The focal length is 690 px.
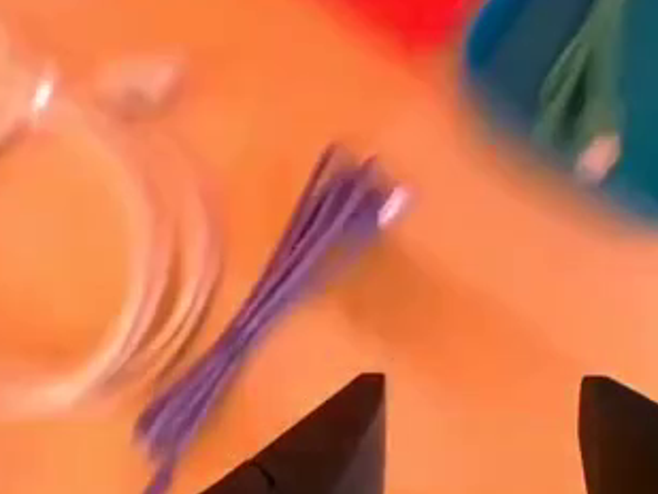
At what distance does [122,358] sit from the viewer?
322 mm

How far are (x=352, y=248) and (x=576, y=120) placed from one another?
112 millimetres

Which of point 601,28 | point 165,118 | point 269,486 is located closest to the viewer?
point 269,486

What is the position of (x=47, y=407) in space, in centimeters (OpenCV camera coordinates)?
(-12.5, 7.3, 32.6)

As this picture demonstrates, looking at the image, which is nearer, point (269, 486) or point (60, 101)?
point (269, 486)

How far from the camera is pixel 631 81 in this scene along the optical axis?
0.294 m

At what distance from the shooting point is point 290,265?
31.3 centimetres

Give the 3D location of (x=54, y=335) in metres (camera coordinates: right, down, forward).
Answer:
(-0.121, 0.040, 0.326)

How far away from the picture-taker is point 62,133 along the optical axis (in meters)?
0.326

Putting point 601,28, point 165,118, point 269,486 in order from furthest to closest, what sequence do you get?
point 165,118
point 601,28
point 269,486

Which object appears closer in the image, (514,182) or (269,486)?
(269,486)

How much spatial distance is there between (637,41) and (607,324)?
0.126 m

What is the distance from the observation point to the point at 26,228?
327 mm

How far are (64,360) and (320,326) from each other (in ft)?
0.378

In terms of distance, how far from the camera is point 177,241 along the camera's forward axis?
1.049 ft

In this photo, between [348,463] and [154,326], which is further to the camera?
[154,326]

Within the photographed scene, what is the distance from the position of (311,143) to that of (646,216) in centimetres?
15.3

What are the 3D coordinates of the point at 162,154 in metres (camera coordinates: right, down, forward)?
(-0.072, -0.040, 0.321)

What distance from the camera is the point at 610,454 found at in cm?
8.7

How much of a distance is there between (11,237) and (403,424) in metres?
0.193

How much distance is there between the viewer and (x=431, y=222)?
0.307m

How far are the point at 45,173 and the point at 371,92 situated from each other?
0.486 feet

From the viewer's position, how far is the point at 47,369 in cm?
32.6
